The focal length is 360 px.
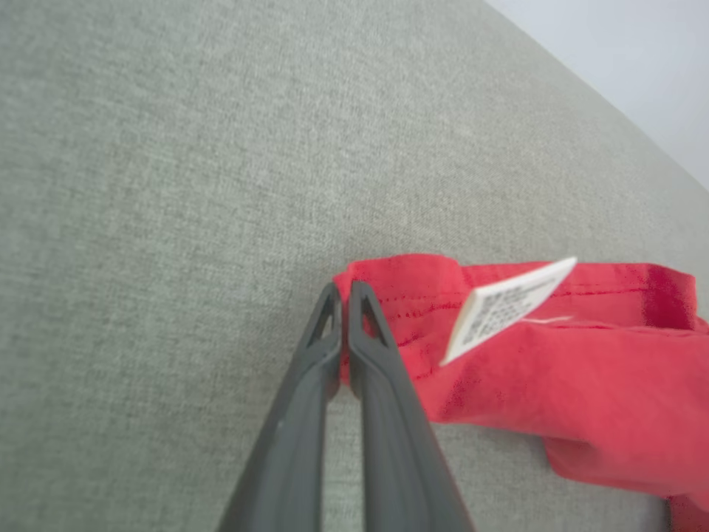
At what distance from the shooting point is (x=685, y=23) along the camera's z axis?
1.427ft

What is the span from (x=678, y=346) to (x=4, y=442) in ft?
0.655

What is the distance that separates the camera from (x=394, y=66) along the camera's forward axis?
16.8 cm

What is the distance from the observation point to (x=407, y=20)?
190 mm

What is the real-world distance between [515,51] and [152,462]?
311 mm

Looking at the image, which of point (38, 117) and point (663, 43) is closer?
point (38, 117)

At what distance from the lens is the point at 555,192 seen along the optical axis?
0.208 m

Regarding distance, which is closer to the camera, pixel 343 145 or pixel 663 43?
pixel 343 145

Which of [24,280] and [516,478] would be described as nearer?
[24,280]

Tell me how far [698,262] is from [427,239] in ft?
1.065

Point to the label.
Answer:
(503, 306)

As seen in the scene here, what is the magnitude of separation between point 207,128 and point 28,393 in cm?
8.5

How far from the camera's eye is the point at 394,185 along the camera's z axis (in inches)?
5.63

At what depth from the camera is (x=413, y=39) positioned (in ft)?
0.607

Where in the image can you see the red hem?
(401, 296)

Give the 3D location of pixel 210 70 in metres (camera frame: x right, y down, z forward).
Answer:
(-0.048, -0.065, 0.118)

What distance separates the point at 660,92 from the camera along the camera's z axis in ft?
1.711

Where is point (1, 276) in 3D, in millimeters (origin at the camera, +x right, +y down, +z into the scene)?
(-82, 2, 76)

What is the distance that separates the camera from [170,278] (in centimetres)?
9.4
